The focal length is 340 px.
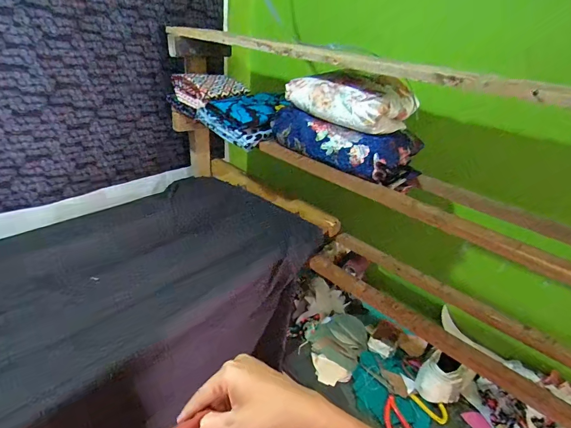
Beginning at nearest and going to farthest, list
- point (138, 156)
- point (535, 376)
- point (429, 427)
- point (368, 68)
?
point (368, 68) < point (429, 427) < point (535, 376) < point (138, 156)

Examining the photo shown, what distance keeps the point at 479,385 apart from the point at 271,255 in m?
0.578

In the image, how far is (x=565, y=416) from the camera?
0.521 meters

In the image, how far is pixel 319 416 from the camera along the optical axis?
0.302 metres

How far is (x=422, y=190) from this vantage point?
757 millimetres

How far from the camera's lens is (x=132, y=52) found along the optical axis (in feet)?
3.086

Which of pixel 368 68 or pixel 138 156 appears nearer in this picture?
pixel 368 68

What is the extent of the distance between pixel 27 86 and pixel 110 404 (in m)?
0.736

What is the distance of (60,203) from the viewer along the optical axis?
95.2 cm

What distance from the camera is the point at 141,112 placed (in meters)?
1.030

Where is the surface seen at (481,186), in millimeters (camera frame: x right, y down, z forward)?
(504, -70, 864)

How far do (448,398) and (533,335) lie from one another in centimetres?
22.7

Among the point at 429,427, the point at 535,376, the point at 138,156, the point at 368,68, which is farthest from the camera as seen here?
the point at 138,156

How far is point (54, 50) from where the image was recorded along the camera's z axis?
80.4 cm

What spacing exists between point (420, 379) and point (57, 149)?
107.5 cm

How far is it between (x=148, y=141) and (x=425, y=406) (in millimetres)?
1060

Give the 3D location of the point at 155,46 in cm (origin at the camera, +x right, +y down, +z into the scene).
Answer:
(-38.0, -48.9, 98.0)

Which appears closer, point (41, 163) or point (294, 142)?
point (294, 142)

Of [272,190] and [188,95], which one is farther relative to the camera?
[272,190]

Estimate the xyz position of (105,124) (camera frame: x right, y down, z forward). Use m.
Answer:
(-0.517, -0.258, 0.962)

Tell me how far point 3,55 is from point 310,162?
2.371 feet

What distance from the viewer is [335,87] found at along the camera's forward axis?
0.687 metres

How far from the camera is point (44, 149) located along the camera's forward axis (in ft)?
2.870
